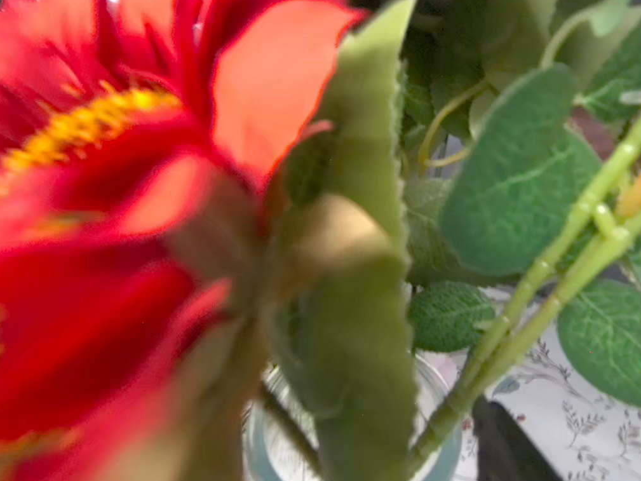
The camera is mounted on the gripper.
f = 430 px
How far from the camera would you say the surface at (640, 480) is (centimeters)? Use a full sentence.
The distance between the lens and the surface at (640, 480) is 32.1cm.
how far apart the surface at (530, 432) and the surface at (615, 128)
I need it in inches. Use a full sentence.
The estimated distance from the surface at (615, 128) to the surface at (530, 432) is 13.5in.
